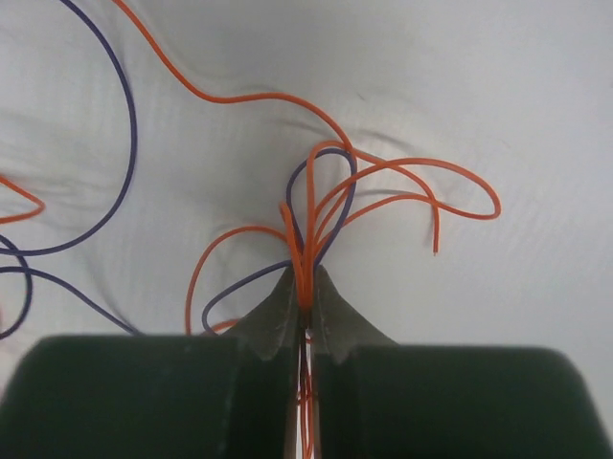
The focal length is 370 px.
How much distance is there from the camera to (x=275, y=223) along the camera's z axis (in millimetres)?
150

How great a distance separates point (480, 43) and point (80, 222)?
6.51 inches

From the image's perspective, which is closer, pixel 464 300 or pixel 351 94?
pixel 351 94

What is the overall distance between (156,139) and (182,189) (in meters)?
0.02

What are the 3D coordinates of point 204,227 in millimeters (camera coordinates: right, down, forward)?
(-41, -3, 148)

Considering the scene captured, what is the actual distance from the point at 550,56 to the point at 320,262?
0.12 m

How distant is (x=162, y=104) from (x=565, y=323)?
0.20 m

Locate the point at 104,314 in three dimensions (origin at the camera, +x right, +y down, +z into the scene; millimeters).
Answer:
(-85, 34, 156)

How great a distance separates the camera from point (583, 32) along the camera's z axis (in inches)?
5.41

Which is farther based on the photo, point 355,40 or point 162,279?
point 162,279

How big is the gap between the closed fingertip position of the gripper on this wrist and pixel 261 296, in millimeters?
23

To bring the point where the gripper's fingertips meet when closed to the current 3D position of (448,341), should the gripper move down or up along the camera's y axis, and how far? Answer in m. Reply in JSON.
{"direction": "down", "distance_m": 0.032}

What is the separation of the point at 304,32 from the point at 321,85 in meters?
0.02

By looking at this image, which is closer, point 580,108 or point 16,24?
point 16,24

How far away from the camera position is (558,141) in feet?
0.49

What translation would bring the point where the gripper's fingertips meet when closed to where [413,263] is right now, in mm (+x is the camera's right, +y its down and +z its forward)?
(47, -5, 11)

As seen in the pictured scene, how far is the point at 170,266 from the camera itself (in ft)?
0.50

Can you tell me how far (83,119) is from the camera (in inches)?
5.25

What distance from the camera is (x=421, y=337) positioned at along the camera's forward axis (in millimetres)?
171

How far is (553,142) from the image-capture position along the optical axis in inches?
5.86

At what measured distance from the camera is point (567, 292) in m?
0.17

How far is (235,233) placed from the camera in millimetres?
150

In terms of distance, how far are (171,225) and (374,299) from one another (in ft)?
0.30

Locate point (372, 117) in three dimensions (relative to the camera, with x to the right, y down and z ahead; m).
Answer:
(0.024, -0.044, 0.141)

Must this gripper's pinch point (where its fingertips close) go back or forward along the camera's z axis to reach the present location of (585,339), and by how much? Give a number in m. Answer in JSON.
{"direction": "forward", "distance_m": 0.029}
